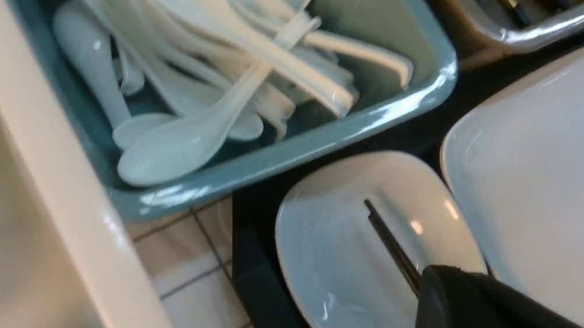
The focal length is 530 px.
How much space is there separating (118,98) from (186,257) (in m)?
0.106

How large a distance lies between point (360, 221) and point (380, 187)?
26 millimetres

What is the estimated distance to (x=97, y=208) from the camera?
179 mm

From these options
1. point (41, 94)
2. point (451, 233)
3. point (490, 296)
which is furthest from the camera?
point (451, 233)

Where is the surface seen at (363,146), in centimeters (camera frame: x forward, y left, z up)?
(36.9, -4.9, 1.2)

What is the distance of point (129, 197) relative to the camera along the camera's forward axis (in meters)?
0.235

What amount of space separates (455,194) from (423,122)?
2.29 inches

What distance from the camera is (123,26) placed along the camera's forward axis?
1.020ft

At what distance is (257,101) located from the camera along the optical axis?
12.41 inches

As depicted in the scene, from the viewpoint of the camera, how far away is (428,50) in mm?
313

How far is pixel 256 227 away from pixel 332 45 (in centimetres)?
12.1

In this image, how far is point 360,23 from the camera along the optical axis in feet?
1.144

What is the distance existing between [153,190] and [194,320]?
10.4cm

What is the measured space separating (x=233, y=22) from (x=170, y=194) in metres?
0.120

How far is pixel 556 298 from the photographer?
1.220ft

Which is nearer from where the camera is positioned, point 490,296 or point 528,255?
point 490,296

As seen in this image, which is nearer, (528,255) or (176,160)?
(176,160)

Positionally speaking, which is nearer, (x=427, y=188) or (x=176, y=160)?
(x=176, y=160)

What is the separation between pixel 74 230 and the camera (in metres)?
0.172

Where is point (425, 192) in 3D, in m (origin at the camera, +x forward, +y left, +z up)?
(0.351, -0.087, -0.019)

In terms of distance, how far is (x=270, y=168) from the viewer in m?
0.256

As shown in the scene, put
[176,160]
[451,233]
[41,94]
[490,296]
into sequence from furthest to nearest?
[451,233], [176,160], [41,94], [490,296]

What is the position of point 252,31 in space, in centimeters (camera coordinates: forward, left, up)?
(31.0, 2.3, 7.8)
